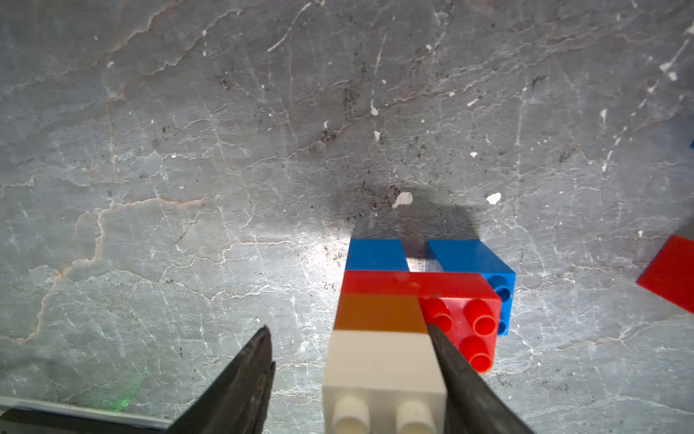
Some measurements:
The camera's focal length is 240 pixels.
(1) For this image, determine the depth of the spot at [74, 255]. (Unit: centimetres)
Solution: 17.7
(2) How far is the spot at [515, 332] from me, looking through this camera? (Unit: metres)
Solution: 0.158
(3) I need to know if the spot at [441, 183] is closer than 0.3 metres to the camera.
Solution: Yes
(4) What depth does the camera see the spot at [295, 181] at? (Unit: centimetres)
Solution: 14.9
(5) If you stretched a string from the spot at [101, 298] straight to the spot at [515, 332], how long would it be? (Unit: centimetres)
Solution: 29.9
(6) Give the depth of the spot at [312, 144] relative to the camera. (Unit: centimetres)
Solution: 14.3
